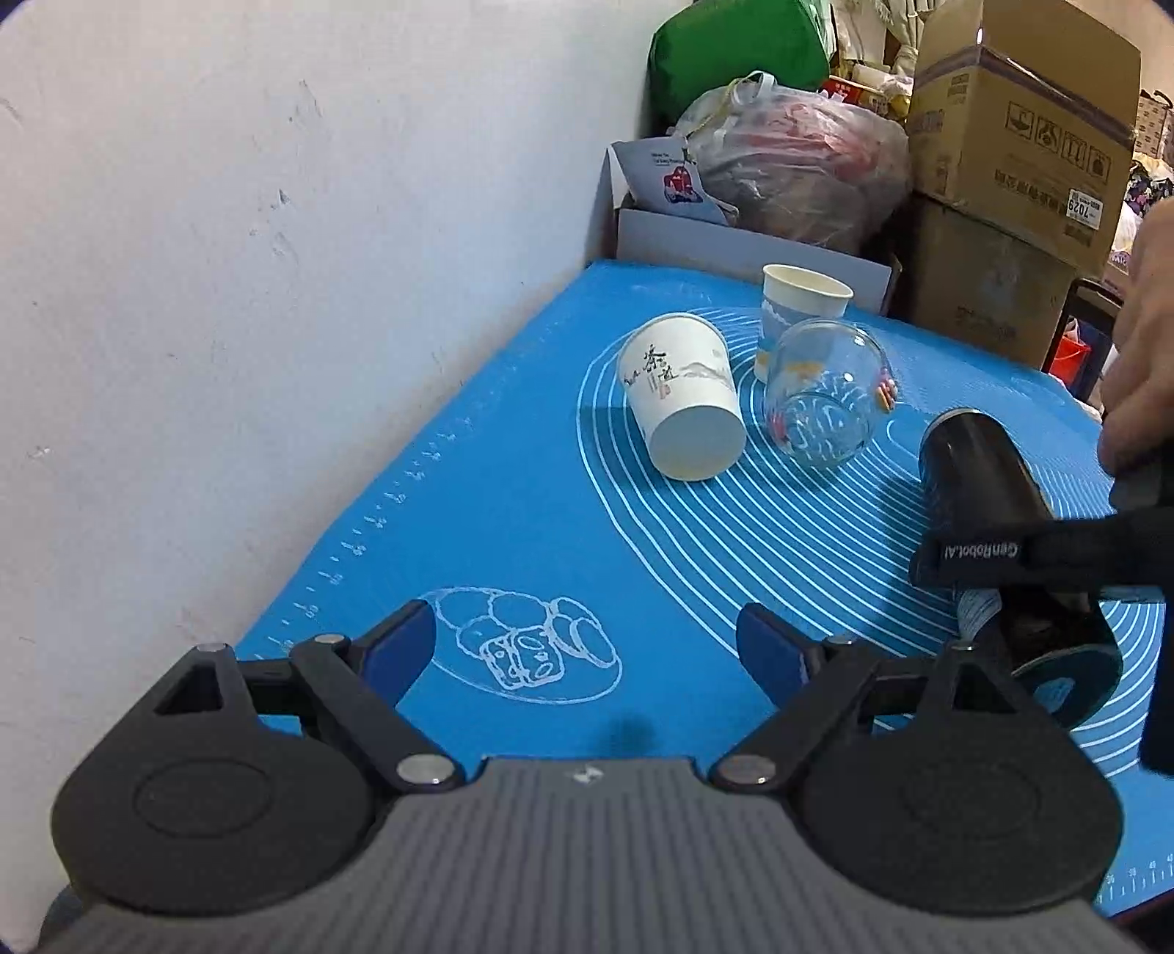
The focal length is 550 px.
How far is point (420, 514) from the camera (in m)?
0.254
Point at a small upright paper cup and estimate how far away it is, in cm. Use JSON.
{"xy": [803, 293], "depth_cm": 34.8}
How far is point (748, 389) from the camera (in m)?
0.395
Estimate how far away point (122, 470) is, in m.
0.137
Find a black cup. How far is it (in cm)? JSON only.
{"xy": [976, 499], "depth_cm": 21.1}
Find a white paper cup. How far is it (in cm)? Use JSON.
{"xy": [682, 395], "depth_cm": 26.9}
